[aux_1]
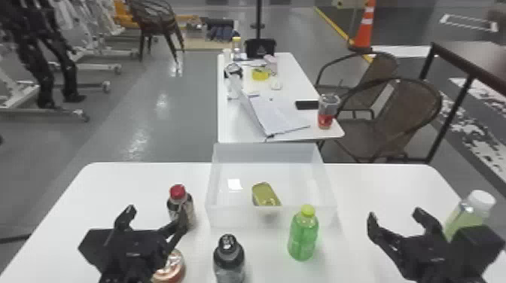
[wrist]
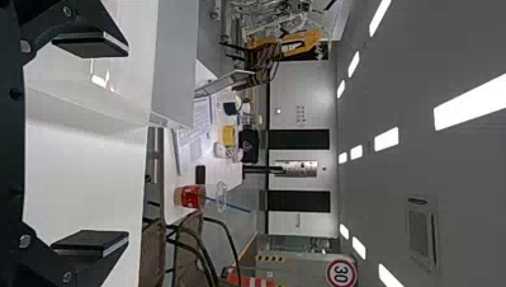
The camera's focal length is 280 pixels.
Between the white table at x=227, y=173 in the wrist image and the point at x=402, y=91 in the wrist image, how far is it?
3.62 metres
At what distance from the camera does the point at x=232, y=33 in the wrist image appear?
4.52 metres
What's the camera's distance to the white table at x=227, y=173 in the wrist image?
1.58 metres
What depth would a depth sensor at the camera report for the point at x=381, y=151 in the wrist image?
5.00 metres
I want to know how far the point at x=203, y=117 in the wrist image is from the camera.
1.13 metres
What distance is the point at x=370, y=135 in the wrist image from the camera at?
5.57 metres
